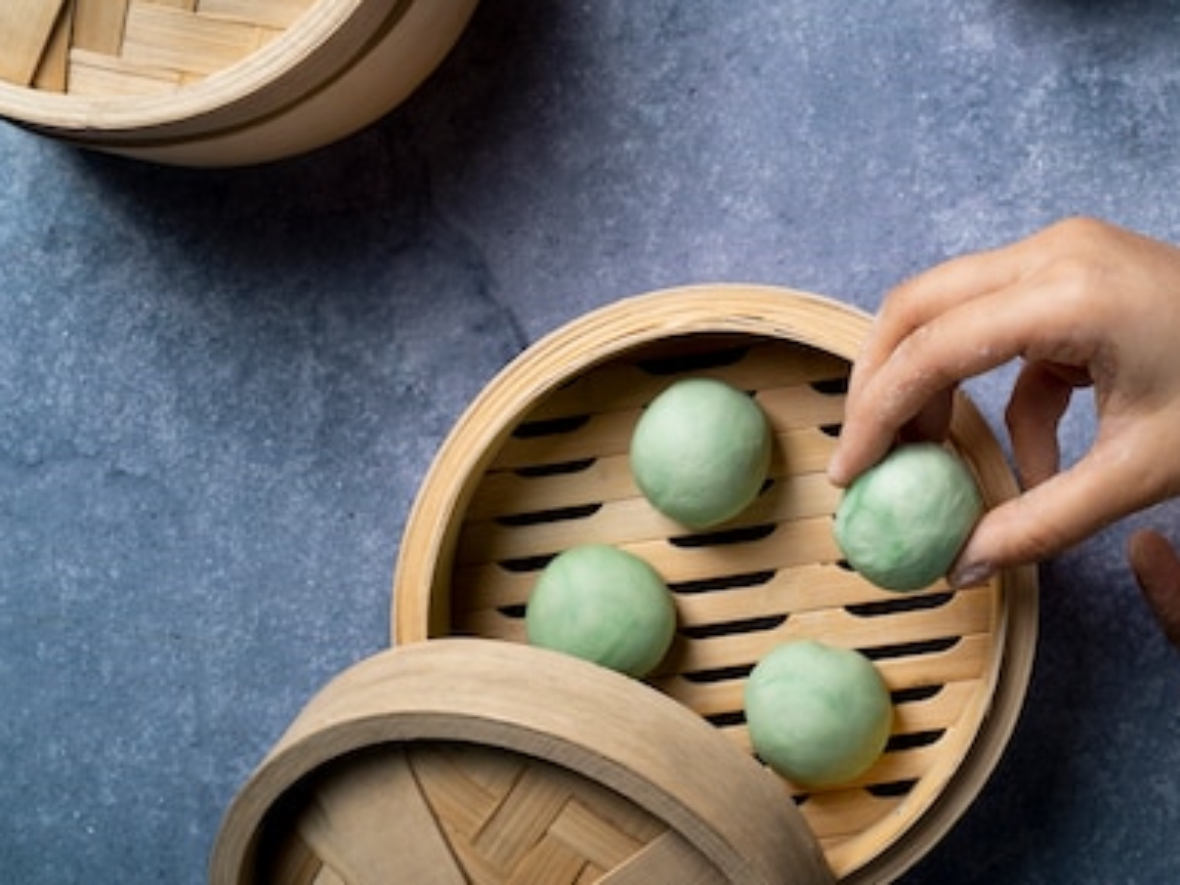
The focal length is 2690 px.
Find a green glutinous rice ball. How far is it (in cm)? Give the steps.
Location: (702, 453)
Opposite edges: (686, 527), (714, 379)
Apparent span = sqrt((714 - 686)^2 + (527 - 379)^2) = 151 px
Real span ≈ 4.6 cm
Depth = focal length * real span / apparent span = 2690 * 4.6 / 151 = 81.9 cm
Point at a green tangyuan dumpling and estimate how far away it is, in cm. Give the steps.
Location: (908, 517)
Opposite edges: (858, 570), (960, 459)
Apparent span = sqrt((960 - 858)^2 + (570 - 459)^2) = 151 px
Real span ≈ 4.4 cm
Depth = focal length * real span / apparent span = 2690 * 4.4 / 151 = 78.4 cm
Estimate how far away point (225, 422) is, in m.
0.911
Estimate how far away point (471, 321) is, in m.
0.904
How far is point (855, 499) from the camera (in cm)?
79.8
